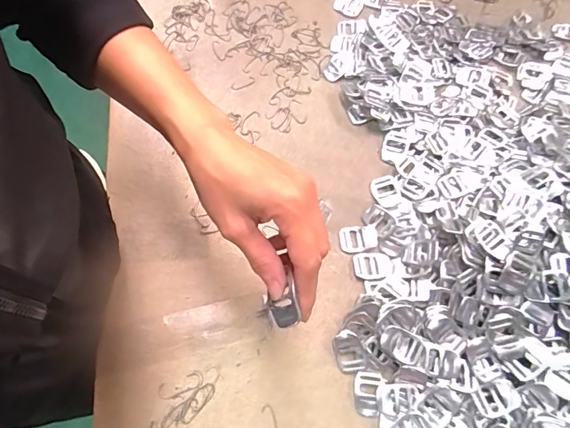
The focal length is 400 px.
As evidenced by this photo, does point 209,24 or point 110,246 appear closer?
point 110,246

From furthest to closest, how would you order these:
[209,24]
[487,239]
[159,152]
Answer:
[209,24] > [159,152] > [487,239]

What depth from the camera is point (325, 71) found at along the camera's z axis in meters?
0.551

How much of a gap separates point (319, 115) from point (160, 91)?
0.301 meters

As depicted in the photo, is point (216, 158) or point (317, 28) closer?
point (216, 158)

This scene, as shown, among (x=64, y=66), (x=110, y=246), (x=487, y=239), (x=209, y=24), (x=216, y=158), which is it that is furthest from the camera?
(x=209, y=24)

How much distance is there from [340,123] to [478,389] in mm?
318

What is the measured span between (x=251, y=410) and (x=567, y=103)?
0.530 m

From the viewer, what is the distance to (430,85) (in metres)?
0.553

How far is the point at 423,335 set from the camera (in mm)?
431

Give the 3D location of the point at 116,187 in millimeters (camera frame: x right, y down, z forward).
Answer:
(-210, -33, 471)

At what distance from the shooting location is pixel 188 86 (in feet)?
0.902

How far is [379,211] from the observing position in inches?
19.20

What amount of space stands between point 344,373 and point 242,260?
15.4 cm

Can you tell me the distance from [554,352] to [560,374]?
0.064 feet

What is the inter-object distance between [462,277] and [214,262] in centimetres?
25.5

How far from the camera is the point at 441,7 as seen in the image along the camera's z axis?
0.614 m

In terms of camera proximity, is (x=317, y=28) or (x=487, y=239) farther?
(x=317, y=28)

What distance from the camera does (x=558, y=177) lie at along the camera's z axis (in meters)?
0.481

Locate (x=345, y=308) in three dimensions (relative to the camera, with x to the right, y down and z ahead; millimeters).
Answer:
(60, 99, 453)

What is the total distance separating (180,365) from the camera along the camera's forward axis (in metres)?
0.412

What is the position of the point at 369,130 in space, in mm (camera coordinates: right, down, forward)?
(104, -109, 529)

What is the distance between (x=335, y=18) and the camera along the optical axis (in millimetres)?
593
